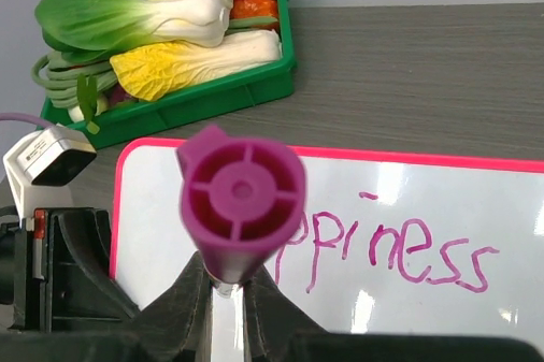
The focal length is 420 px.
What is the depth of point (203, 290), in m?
0.107
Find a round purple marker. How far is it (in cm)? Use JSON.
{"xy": [242, 199], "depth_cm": 5.1}
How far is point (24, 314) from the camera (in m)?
0.292
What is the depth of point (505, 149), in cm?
39.6
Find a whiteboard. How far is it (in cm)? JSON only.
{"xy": [412, 243], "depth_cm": 22.6}
